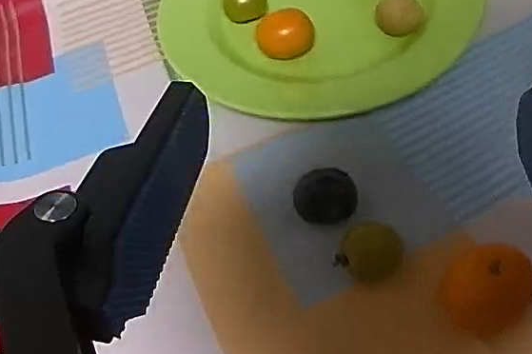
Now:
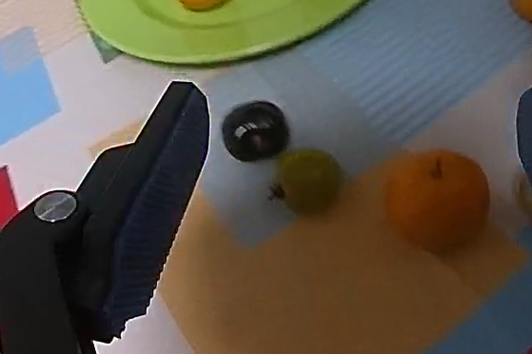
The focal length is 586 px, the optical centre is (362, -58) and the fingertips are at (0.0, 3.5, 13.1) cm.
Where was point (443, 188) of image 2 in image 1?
[497, 282]
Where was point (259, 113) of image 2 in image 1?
[331, 180]
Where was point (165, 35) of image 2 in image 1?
[241, 80]
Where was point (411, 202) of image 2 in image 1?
[465, 289]
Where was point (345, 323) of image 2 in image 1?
out of view
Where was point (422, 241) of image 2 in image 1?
[467, 322]
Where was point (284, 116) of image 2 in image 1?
[354, 186]
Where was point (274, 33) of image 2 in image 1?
[351, 97]
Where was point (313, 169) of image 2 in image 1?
[376, 241]
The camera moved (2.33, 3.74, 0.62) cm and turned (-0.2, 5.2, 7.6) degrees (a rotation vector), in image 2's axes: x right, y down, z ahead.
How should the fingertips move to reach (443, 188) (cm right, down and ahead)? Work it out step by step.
In image 1: (497, 282)
Lens distortion: too large to triangulate
Estimated depth ≈ 19.6 cm
Right of the camera ≈ 2.9 cm
Down from the camera ≈ 8.8 cm
Offset = (right, down, depth) - fingertips = (2.9, 8.8, 19.6) - (0.0, 3.5, 13.1) = (2.9, 5.3, 6.5) cm
Between the fingers? no
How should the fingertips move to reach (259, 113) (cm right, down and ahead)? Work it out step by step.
In image 1: (331, 180)
Lens distortion: too large to triangulate
Estimated depth ≈ 24.7 cm
Right of the camera ≈ -4.5 cm
Down from the camera ≈ 7.5 cm
Offset = (right, down, depth) - fingertips = (-4.5, 7.5, 24.7) - (0.0, 3.5, 13.1) = (-4.5, 4.0, 11.6) cm
Between the fingers? no
